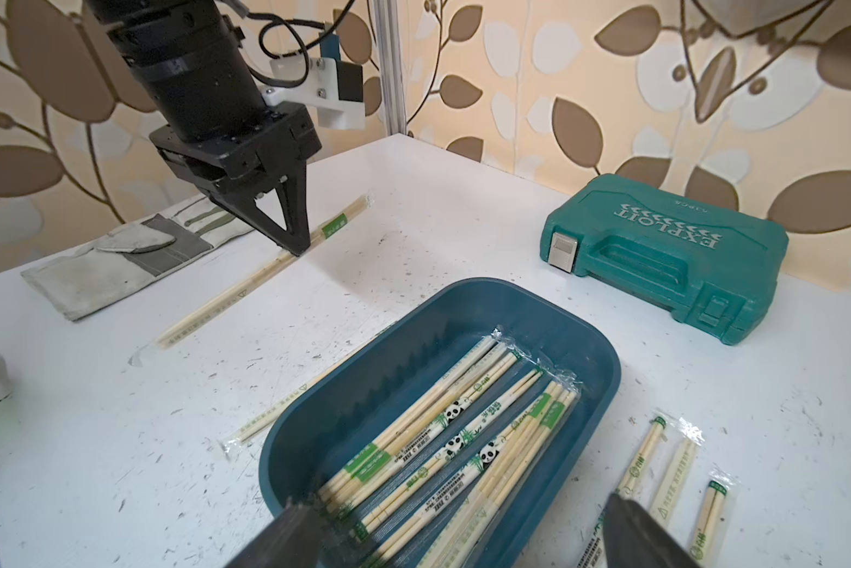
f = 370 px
[request] Do we move right or left to line up with the smooth plastic tray at column 339, row 416?
a) right b) left
[reply] b) left
[request] Looking at the image, how far left or right of the fingertips is the green tool case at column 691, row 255?
a) 261 mm to the right b) 261 mm to the left
[reply] a) 261 mm to the right
[request] How far ahead of the fingertips, along the approach axis, is the smooth plastic tray at column 339, row 416?
a) 160 mm b) 93 mm c) 54 mm
[reply] a) 160 mm
[request] Would moving the gripper 200 mm in its pointing direction leave it still before the green tool case?
a) Yes b) No
[reply] a) Yes
